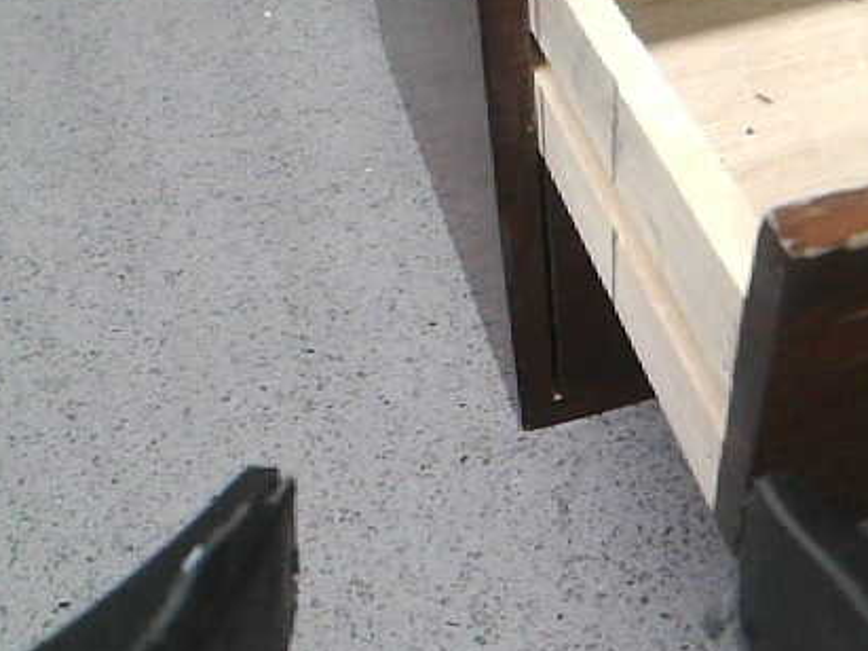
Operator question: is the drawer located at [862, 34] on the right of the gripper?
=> Yes
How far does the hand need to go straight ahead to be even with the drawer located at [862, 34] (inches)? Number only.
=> 7.6
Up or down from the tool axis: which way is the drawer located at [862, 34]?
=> up
